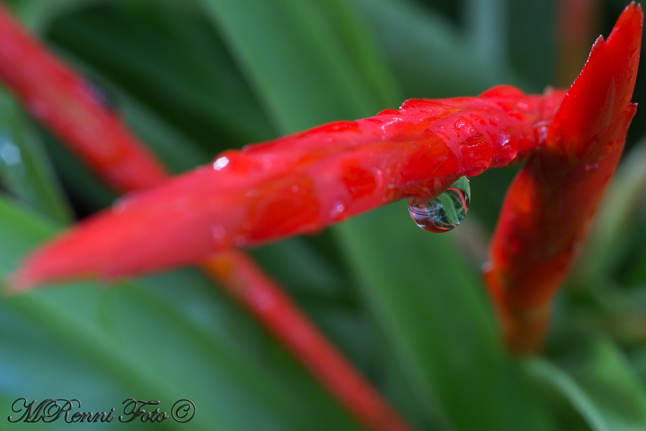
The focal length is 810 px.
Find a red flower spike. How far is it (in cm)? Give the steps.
Position in the image: (300, 182)
Edge pixels: (13, 279), (559, 101)
Size in pixels = √((559 − 13)² + (279 − 101)²) = 574 px
Actual size ≈ 3.2 cm
Distance from the camera = focal length × actual size / size in pixels = 810 × 3.2 / 574 = 4.5 cm
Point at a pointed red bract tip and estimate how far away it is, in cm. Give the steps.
Position in the image: (564, 187)
Edge pixels: (507, 340), (636, 6)
Size in pixels = √((636 − 507)² + (340 − 6)²) = 358 px
Actual size ≈ 2.7 cm
Distance from the camera = focal length × actual size / size in pixels = 810 × 2.7 / 358 = 6.1 cm
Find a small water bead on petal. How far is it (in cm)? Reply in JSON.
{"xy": [443, 208], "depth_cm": 5.6}
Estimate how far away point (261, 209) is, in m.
0.044
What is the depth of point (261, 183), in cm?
4.3
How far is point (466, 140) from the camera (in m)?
0.048
